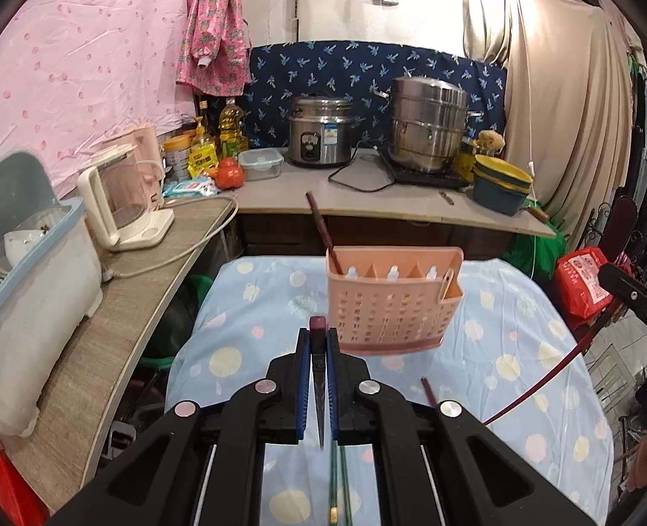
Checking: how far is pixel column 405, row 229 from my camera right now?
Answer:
82.0 cm.
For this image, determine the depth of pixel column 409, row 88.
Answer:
66.8 cm.
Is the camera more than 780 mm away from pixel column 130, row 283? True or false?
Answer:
False.
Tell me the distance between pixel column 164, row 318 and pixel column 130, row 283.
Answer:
18.9 cm.
